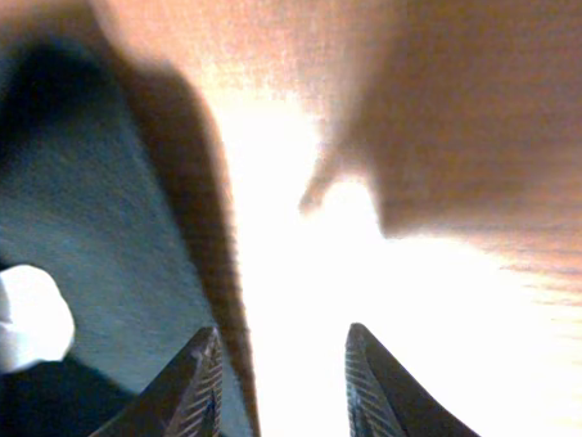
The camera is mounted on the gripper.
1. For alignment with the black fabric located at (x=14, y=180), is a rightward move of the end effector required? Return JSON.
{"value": false}
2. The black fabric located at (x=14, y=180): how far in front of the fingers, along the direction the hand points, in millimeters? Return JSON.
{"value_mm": 57}
